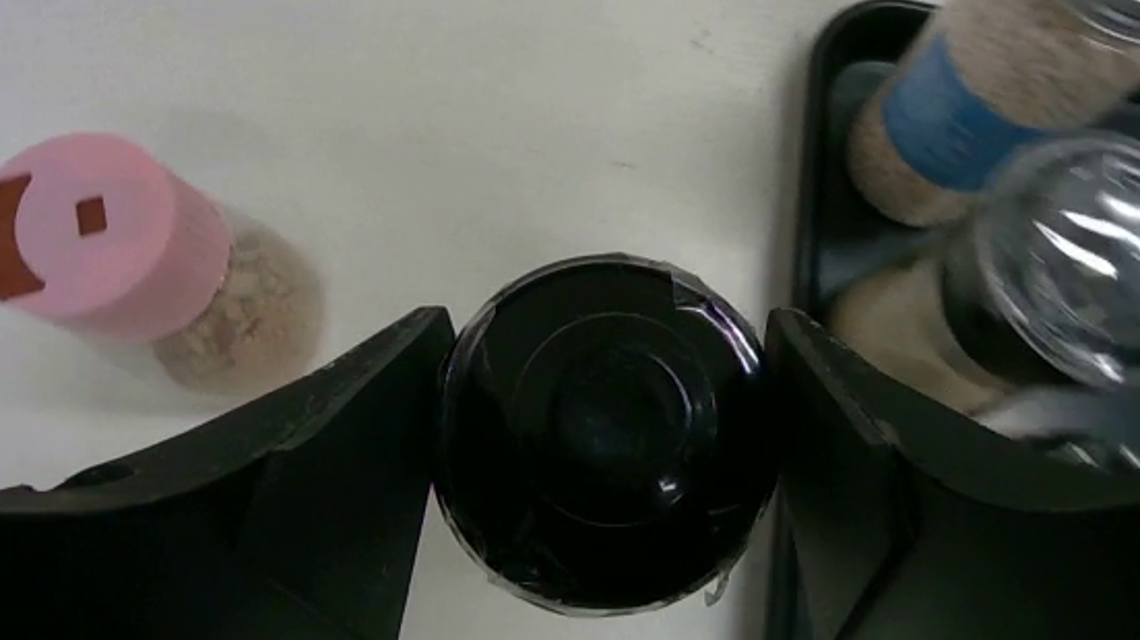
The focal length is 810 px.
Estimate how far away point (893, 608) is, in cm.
7.7
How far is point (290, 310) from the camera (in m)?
0.285
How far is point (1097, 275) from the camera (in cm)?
17.9
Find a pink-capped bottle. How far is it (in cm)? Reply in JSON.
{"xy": [108, 248], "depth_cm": 18.6}
